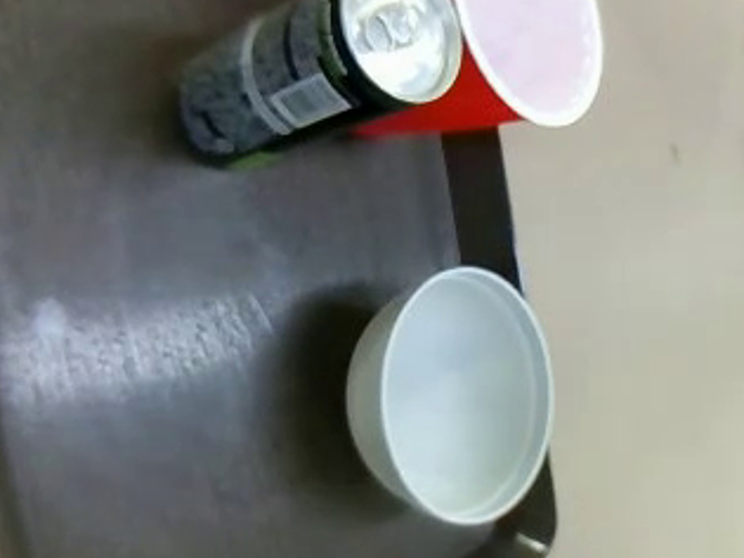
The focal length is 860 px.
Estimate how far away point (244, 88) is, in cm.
29.9
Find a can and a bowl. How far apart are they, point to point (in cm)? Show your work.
Can: at (367, 46), depth ≈ 26.1 cm
Bowl: at (452, 381), depth ≈ 43.1 cm
Offset across the image ≈ 12.0 cm
Depth offset = 43.1 − 26.1 = 17.0 cm
Straight-line distance = √(offset across the image² + depth offset²) = √(12.0² + 17.0²) = 20.8 cm
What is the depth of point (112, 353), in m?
0.32
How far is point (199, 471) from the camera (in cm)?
34.4
